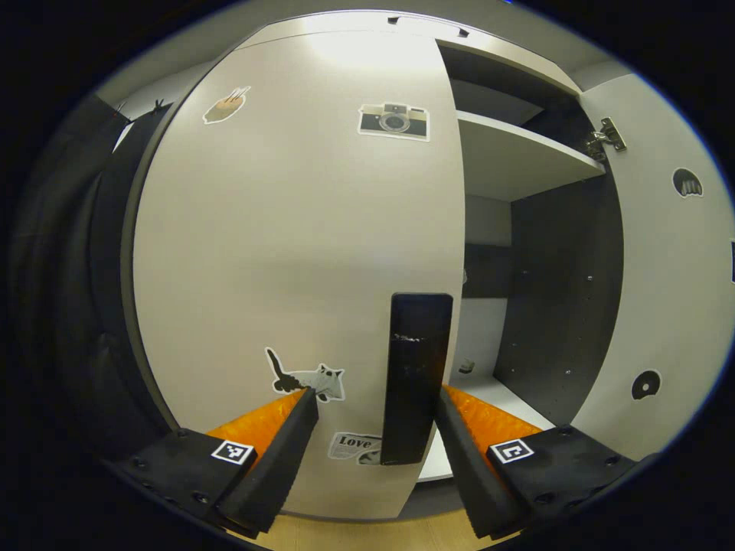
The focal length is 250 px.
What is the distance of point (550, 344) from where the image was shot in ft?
1.02

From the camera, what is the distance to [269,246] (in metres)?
0.14

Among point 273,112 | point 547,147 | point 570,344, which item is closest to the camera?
point 273,112

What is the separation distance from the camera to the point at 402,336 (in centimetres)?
11.0

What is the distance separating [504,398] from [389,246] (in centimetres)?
45.3

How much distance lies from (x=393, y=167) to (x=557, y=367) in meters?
0.41

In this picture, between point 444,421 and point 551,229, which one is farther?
point 551,229

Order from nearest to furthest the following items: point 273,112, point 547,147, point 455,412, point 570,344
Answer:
point 455,412 → point 273,112 → point 547,147 → point 570,344

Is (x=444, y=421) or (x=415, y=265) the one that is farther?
(x=415, y=265)

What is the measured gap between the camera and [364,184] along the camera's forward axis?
0.455 feet

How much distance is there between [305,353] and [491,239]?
18.11 inches

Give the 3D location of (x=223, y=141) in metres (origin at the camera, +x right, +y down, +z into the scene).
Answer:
(-0.109, -0.115, 0.133)

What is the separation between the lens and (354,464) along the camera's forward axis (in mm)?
153

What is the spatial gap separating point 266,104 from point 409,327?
0.674 ft

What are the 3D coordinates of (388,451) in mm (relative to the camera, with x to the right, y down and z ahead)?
(13, 130, 120)

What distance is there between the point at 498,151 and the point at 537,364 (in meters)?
0.40

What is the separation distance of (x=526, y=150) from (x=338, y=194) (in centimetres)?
24.6

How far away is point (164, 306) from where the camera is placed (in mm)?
139

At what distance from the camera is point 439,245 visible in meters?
0.14

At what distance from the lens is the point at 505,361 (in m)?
0.43

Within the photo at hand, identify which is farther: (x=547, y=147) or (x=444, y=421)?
(x=547, y=147)

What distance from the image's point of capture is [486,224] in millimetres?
453

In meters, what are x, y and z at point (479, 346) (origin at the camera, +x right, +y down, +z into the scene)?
(0.243, 0.174, 0.471)
